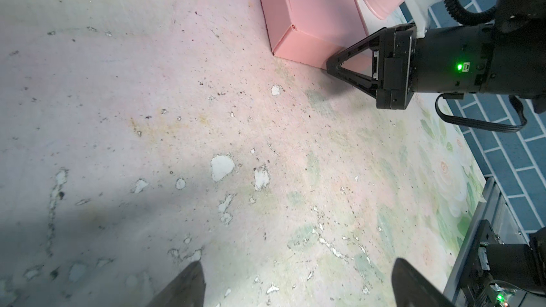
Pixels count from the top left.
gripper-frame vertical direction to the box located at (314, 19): up
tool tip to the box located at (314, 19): 0.25 meters
